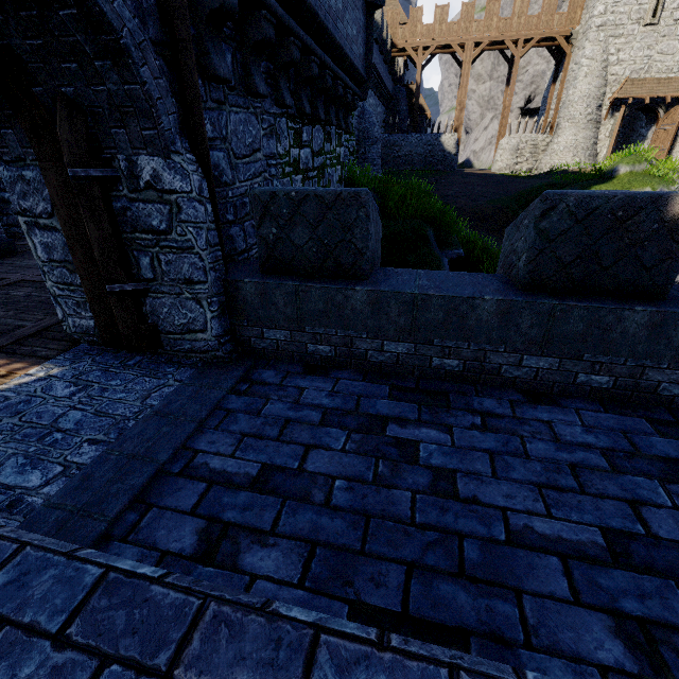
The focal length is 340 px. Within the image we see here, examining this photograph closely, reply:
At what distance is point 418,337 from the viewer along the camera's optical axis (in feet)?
12.6

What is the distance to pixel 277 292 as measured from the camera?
3.99 metres

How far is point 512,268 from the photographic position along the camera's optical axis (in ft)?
12.8

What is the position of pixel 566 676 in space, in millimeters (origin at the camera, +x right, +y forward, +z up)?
(1116, 1673, -1660)

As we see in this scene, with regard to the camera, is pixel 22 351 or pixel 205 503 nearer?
pixel 205 503

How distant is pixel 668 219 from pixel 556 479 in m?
2.55

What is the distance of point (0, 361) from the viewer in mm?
4367

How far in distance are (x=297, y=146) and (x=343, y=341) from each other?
4511 mm

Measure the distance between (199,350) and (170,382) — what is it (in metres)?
0.53

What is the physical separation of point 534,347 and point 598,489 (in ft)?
4.70

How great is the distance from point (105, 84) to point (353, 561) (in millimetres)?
4287

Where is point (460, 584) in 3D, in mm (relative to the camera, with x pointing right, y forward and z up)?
(732, 2045, -1473)

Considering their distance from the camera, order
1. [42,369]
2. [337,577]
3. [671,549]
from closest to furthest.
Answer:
1. [337,577]
2. [671,549]
3. [42,369]

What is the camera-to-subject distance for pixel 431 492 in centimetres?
265

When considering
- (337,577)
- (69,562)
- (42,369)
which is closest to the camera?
(69,562)

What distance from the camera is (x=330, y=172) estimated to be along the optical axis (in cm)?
886

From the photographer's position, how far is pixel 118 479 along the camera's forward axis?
2697 millimetres

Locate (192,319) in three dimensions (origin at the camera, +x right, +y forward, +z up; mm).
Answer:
(-1755, 4055, 234)

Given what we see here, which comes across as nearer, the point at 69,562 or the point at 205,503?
the point at 69,562

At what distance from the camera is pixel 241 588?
203cm

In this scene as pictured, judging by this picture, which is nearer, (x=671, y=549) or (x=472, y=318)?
(x=671, y=549)

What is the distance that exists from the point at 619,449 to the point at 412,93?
157ft

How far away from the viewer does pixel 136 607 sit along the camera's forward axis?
106 cm
